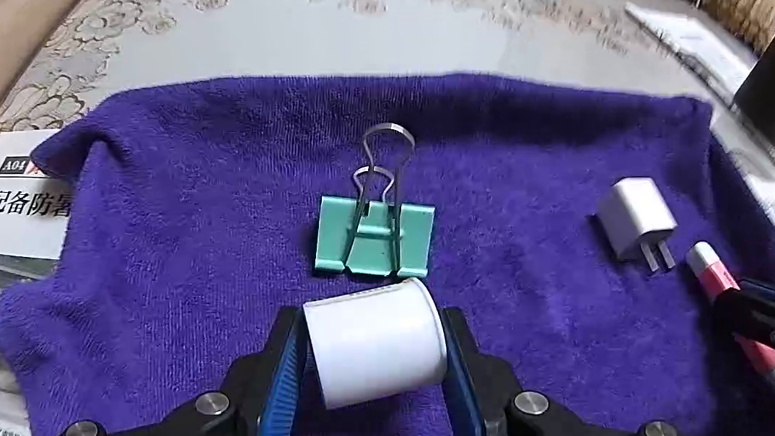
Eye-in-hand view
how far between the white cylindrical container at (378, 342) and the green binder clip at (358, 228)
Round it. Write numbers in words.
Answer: Six centimetres.
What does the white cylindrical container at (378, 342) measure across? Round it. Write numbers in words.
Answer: Three centimetres.
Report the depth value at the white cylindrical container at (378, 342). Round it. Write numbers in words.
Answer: Ten centimetres.
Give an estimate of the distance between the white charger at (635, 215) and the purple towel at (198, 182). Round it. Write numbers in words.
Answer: Eighteen centimetres.
